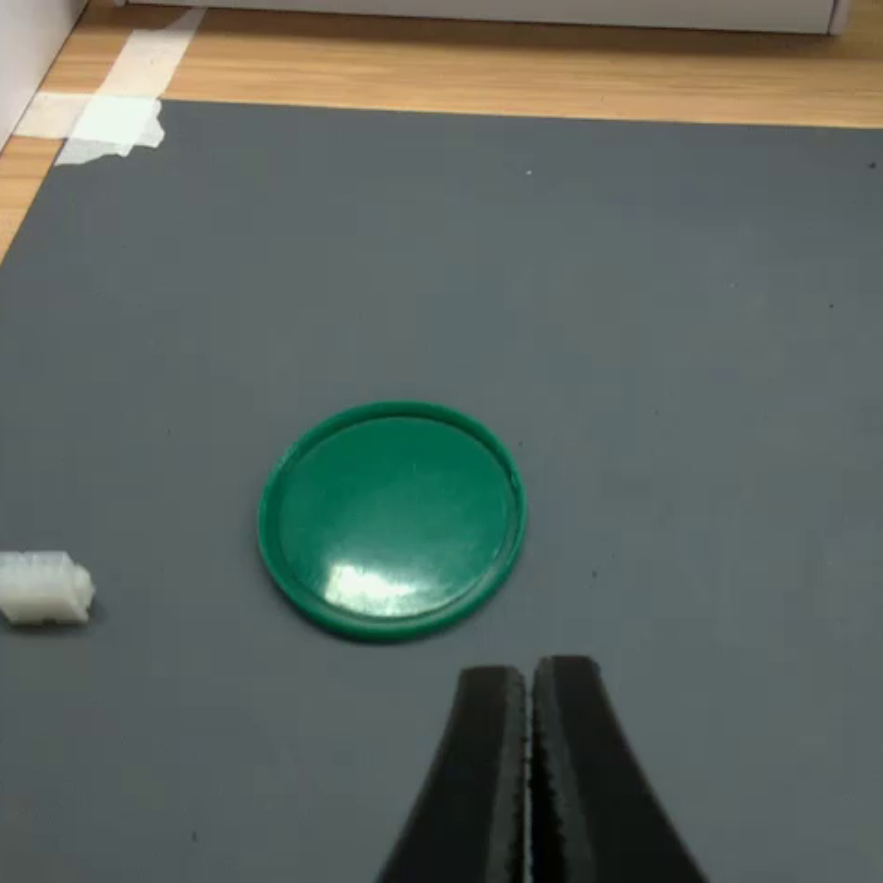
(1) Determine the physical width of the lid. No need to be exact. Use a full sentence.
Solution: The lid measures 85 mm across.
(2) Please determine how far apart the lid near (x=392, y=521) and the terminal near (x=35, y=587) are. No need to be exact. Use a full sentence.
Solution: A string stretched from the lid to the terminal would measure 108 mm.
(3) How far away from the viewer does the terminal sit? No need to be exact. Use a full sentence.
Solution: In camera coordinates, the terminal has a depth of 333 mm.
